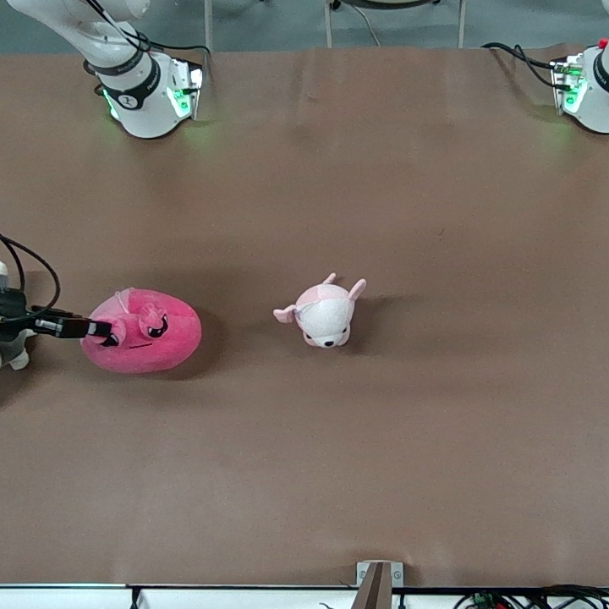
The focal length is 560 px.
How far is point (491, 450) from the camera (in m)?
1.03
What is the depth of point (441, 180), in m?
1.24
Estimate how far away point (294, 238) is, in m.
1.20
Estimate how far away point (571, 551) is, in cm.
96.9
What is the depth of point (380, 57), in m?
1.35
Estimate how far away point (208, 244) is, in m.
1.20
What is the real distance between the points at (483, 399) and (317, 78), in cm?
84.5
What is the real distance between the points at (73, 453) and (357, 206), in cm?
74.5
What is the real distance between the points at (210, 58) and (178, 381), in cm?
80.7
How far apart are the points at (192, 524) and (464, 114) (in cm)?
103.9
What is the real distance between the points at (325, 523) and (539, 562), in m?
0.38
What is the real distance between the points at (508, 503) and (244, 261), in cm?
70.9
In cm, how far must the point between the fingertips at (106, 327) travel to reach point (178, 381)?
26.3
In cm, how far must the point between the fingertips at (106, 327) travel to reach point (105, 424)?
30.2
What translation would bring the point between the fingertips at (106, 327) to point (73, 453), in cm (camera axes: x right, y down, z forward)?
-15.4, 24.5, 19.2
